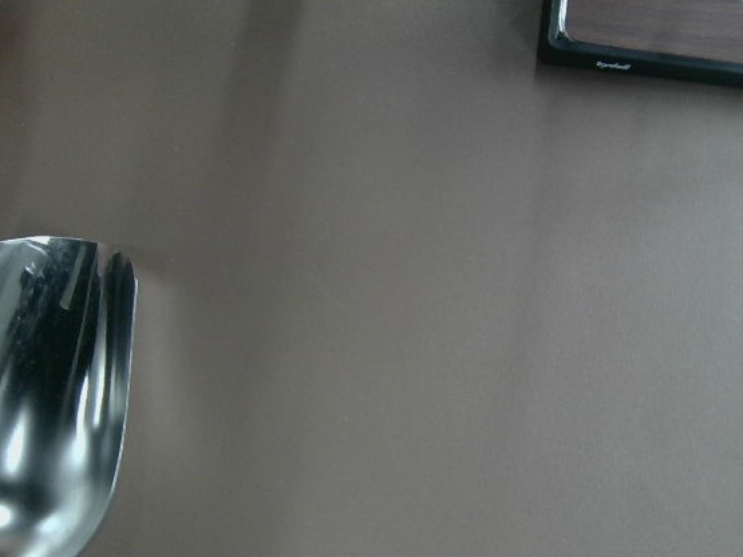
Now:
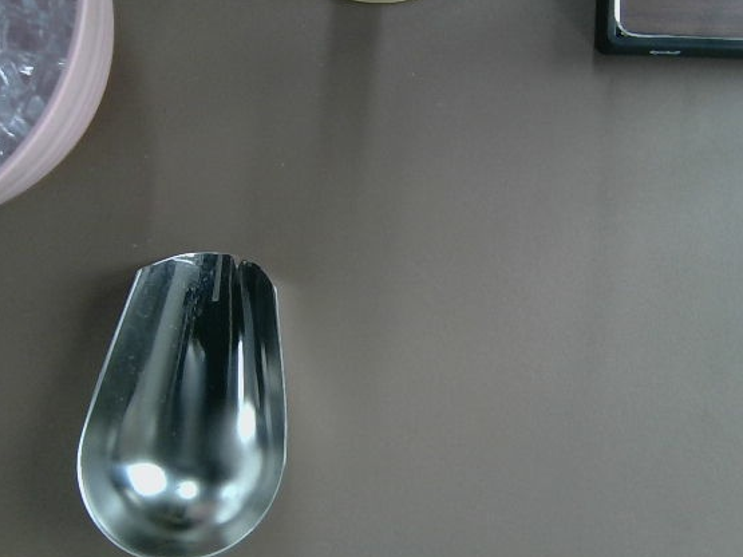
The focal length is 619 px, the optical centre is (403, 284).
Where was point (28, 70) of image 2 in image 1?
out of view
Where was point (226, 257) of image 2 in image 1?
[92, 246]
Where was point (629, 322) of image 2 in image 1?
[557, 366]
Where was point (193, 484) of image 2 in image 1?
[6, 510]
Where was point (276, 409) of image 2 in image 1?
[119, 427]
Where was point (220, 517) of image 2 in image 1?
[32, 555]
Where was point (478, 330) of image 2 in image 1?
[380, 359]
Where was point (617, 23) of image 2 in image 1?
[561, 28]
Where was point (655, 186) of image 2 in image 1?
[596, 214]
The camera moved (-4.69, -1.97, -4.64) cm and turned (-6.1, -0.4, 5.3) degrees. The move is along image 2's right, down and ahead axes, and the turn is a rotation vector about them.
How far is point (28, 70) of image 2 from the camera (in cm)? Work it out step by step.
Same point in image 1: out of view, so can't triangulate
Depth: about 27.5 cm
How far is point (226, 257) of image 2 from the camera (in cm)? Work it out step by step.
Same point in image 1: (92, 246)
Lens distortion: small
Corrected for the turn = (92, 246) rotated by (6.1, 0.4, -5.3) degrees = (89, 209)
Parallax in x = 89 - 226 = -137 px
Pixels from centre = 89 - 403 = -314 px
Depth = (focal length * move right - pixels from centre * move ahead) / parallax = (619 * (-4.69) - (-314) * (-4.64)) / (-137) = (-2903.11 - 1456.96) / (-137) = -4360.07 / (-137) = 31.8 cm
